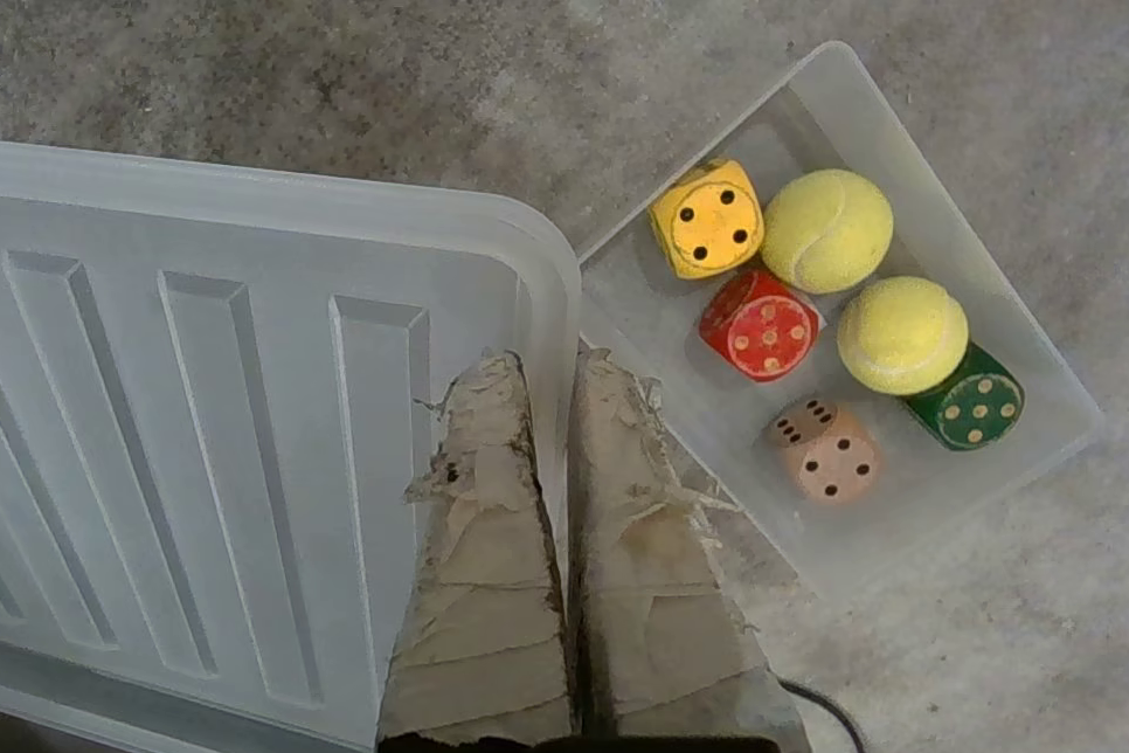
> Give the tennis ball's coordinates in the camera frame, in meters, with axes x right, y down, z forward.
(0.171, -0.102, 0.369)
> Along the camera axes (x right, y down, z forward), how far is the red die from the camera in each direction? Give signed values in meters.
(0.147, -0.052, 0.397)
